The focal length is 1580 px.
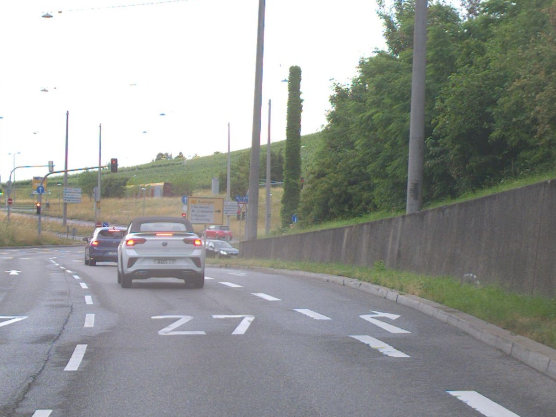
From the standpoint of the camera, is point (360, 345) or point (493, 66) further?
point (493, 66)

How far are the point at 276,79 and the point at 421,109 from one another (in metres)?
27.5

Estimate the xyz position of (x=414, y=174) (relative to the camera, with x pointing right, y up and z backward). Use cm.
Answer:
(362, 88, -4188)

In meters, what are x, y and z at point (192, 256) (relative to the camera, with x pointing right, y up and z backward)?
(-1.78, -0.99, -32.55)

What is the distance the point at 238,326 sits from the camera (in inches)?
816

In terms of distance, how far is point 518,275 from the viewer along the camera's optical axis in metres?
25.2

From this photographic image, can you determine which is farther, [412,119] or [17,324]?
[412,119]

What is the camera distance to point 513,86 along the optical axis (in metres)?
33.4

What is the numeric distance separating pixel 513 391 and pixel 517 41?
22288mm

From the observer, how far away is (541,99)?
93.7 feet

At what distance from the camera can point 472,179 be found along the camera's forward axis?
3859 cm

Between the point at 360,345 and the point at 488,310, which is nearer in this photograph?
the point at 360,345

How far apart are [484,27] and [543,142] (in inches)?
301

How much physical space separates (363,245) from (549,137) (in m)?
12.8

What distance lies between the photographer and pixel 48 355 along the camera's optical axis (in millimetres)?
16668

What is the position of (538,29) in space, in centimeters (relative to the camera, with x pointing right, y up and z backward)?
(547, 372, -3310)

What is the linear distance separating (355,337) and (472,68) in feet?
68.3

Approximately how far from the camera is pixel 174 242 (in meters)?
32.6

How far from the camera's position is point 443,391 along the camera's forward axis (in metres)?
13.4

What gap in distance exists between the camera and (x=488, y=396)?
1291 centimetres

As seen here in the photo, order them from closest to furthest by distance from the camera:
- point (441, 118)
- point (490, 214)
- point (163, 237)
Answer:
1. point (490, 214)
2. point (163, 237)
3. point (441, 118)

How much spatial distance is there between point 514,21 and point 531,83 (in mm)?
11320

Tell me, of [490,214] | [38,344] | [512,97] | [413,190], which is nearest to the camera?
[38,344]
